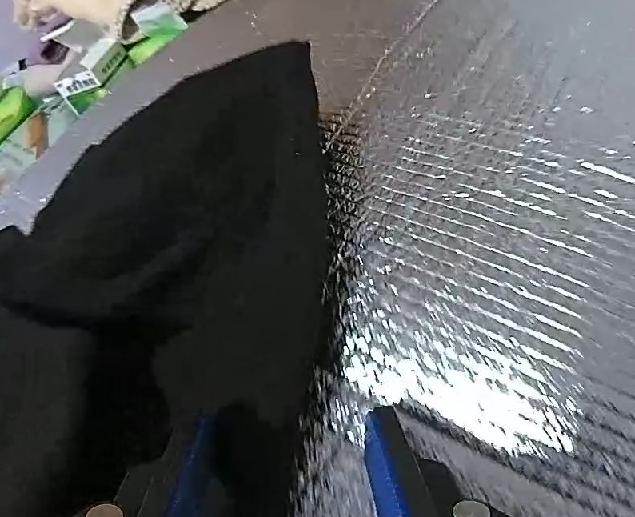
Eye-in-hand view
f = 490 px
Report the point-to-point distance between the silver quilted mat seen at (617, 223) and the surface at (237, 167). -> 12.8 centimetres.
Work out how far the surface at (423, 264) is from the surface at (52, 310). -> 12.7 centimetres.
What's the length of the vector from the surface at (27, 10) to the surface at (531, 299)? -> 101.1 centimetres.
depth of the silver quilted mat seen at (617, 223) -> 13.7 centimetres.
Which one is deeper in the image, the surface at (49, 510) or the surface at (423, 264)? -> The surface at (423, 264).
